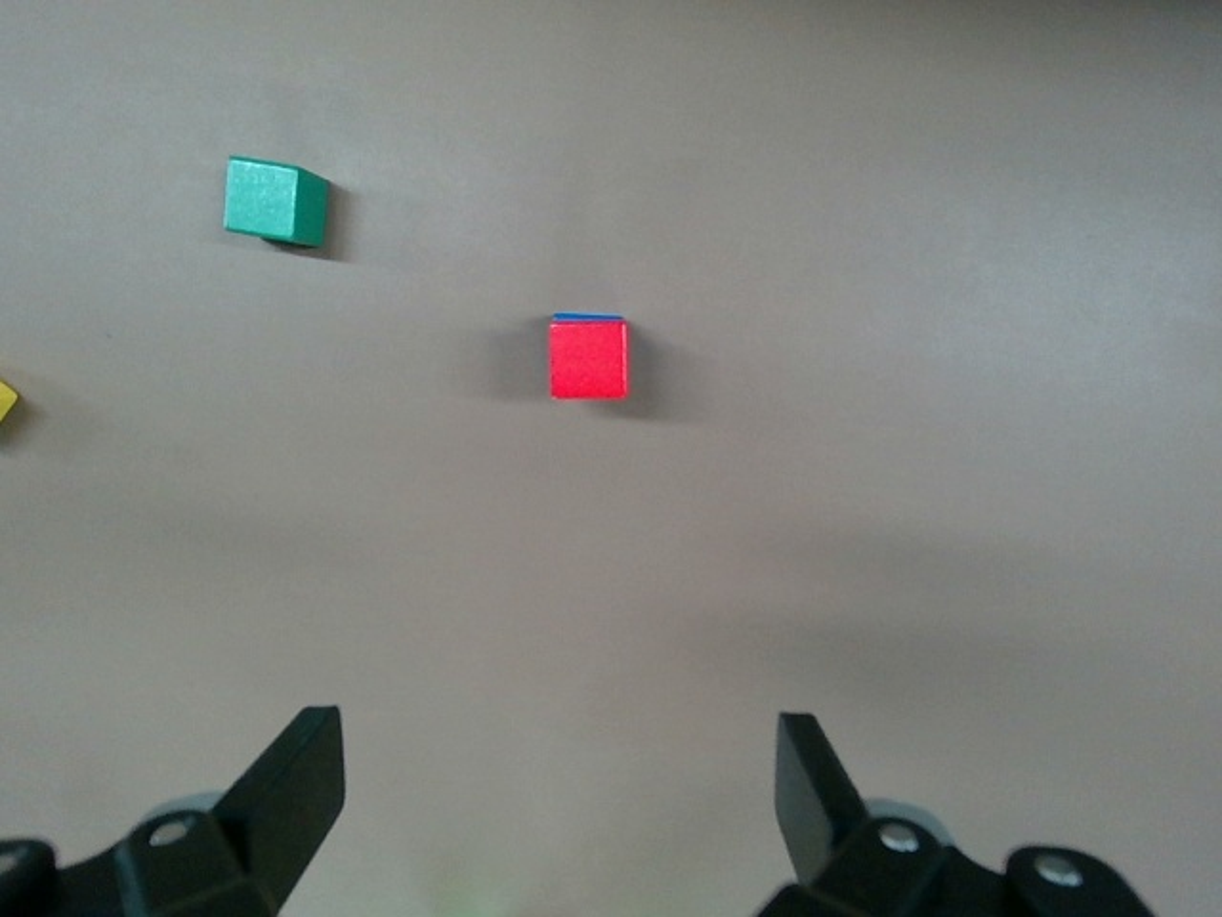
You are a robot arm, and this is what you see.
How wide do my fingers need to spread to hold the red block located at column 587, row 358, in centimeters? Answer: 5.1 cm
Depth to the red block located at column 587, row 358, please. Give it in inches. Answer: 18.5 in
